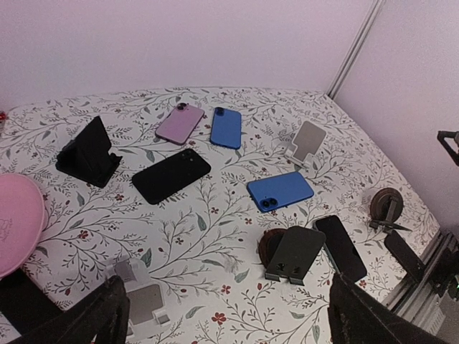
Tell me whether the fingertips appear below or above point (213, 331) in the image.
above

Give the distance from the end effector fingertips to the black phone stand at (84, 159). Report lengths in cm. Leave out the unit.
33.9

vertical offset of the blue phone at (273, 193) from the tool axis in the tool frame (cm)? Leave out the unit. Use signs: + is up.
-16.2

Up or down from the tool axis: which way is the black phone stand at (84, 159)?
down

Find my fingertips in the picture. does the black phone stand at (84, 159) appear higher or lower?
higher

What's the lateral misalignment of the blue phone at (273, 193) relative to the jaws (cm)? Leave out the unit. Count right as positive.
+8.9

